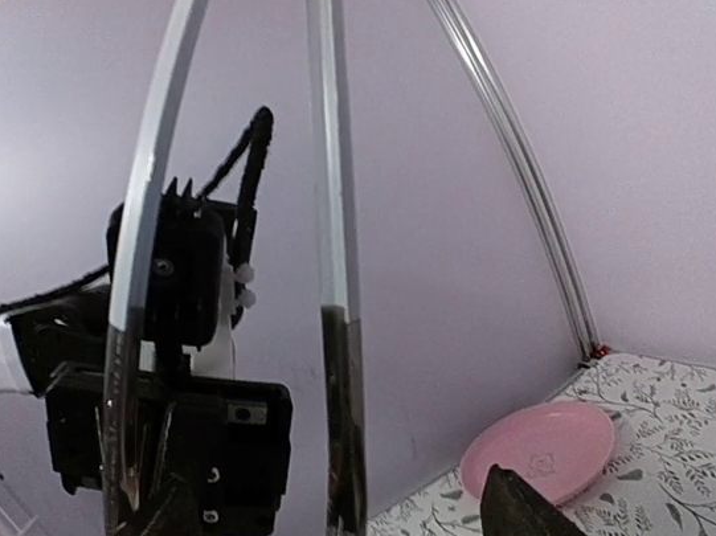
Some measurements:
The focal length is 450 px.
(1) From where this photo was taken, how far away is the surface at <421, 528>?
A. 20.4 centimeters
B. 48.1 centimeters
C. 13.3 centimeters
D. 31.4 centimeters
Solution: B. 48.1 centimeters
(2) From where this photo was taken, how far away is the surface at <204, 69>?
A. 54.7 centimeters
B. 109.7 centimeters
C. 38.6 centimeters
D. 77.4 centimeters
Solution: A. 54.7 centimeters
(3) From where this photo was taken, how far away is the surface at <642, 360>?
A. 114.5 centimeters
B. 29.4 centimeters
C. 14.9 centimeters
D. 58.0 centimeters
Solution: D. 58.0 centimeters
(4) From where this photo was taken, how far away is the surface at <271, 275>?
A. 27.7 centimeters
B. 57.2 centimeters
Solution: B. 57.2 centimeters
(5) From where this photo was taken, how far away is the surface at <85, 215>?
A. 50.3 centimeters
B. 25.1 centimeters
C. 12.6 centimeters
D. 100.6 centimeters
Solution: A. 50.3 centimeters
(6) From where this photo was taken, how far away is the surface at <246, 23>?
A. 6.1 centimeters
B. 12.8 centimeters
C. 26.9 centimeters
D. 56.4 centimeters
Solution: D. 56.4 centimeters
